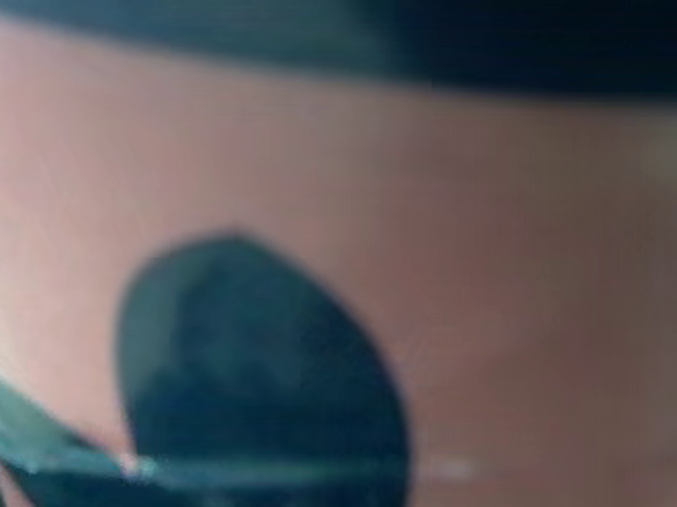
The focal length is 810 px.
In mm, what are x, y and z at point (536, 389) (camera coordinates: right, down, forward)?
(13, 9, 56)

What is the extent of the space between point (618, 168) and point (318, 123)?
0.020m

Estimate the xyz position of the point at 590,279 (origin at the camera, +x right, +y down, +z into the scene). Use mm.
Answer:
(17, 2, 55)

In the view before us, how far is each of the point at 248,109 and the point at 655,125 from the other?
2.7 cm

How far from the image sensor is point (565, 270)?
0.054 metres

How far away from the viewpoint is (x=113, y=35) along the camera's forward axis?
0.173 feet

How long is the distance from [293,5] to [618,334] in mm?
31

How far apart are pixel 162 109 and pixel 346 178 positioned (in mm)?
13

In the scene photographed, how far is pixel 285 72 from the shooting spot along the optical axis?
5.1 centimetres

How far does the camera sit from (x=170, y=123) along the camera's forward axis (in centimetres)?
5.3

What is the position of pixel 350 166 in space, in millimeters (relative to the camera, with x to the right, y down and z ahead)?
(1, -6, 52)

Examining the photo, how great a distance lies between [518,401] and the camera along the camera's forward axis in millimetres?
56

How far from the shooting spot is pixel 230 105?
5.2 cm

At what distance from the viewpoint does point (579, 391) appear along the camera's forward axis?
5.7 centimetres

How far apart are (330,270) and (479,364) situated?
0.039 feet

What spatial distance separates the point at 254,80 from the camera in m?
0.052

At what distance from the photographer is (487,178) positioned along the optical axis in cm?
5.2
